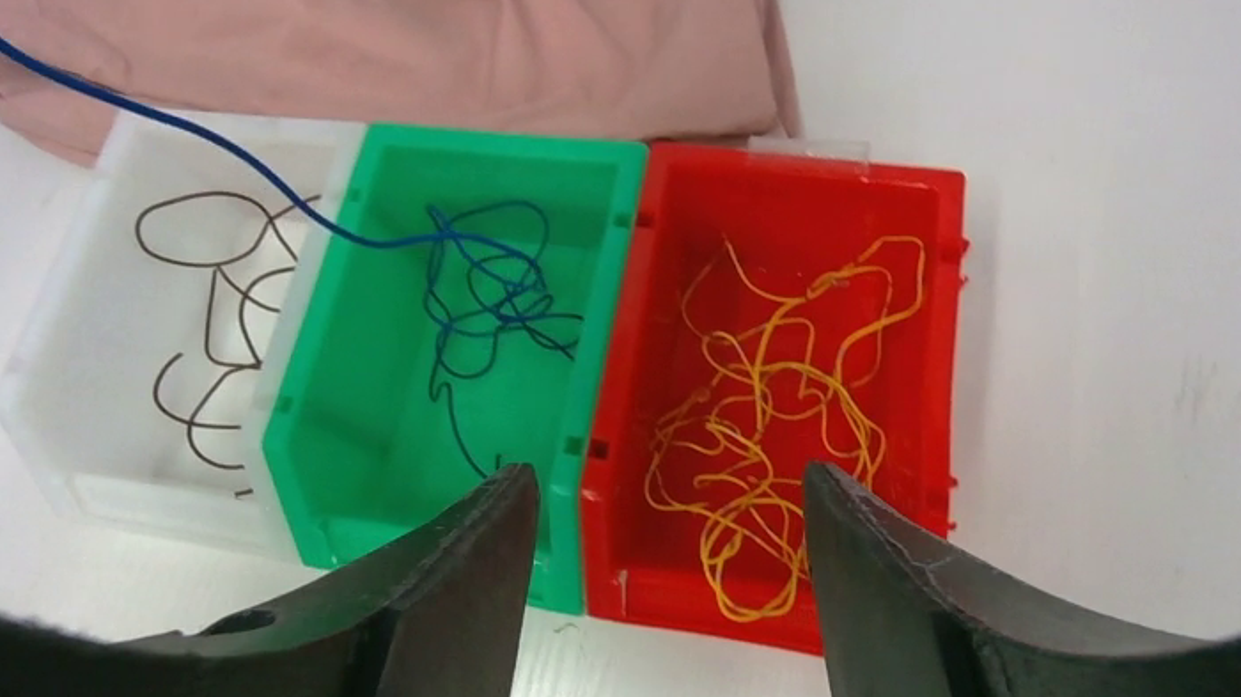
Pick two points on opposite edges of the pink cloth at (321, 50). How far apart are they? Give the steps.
Real size ≈ 40.6 cm
Endpoints: (29, 50), (788, 50)
Apparent size = 788 − 29 = 759 px
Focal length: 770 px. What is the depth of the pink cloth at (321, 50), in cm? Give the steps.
Depth = focal length × real size ÷ apparent size = 770 × 40.6 ÷ 759 = 41.2 cm
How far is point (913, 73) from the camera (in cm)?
38.8
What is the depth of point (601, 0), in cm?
40.8
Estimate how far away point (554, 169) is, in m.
0.310
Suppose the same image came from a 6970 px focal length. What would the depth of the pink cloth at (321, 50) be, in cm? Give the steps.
Depth = focal length × real size ÷ apparent size = 6970 × 40.6 ÷ 759 = 372.8 cm
